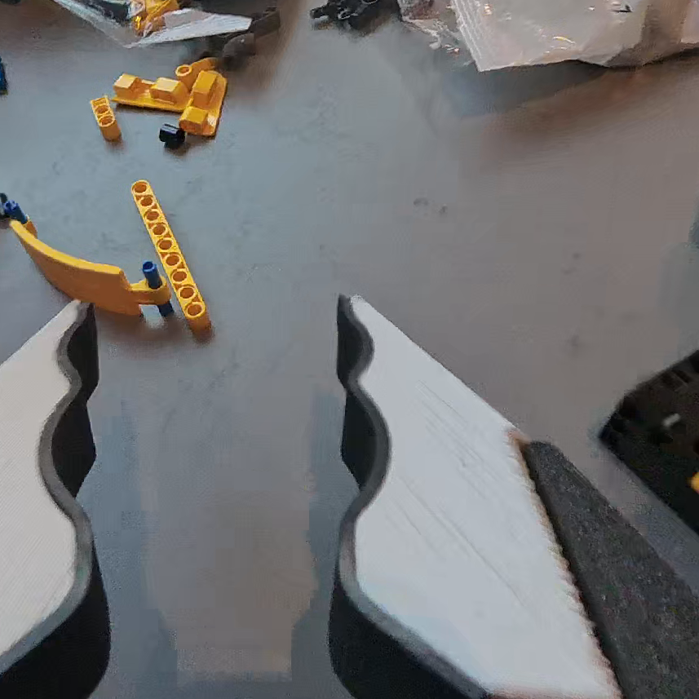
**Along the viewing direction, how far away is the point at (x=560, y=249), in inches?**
9.0

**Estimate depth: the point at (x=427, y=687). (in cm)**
6.7

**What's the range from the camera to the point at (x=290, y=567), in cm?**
17.3

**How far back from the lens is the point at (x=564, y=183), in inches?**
9.7

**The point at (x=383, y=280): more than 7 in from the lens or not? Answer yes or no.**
yes

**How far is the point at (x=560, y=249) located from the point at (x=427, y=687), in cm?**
18.4

